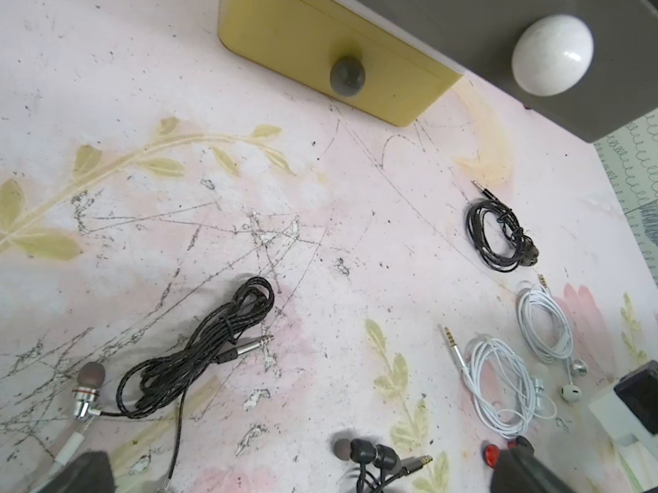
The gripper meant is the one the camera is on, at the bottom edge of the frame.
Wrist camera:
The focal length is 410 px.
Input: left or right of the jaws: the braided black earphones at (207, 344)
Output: left
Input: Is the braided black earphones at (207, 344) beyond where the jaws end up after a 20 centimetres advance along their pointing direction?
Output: no
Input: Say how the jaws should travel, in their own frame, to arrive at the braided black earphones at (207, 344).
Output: left: 5.0 centimetres, down: 5.1 centimetres, forward: 10.5 centimetres
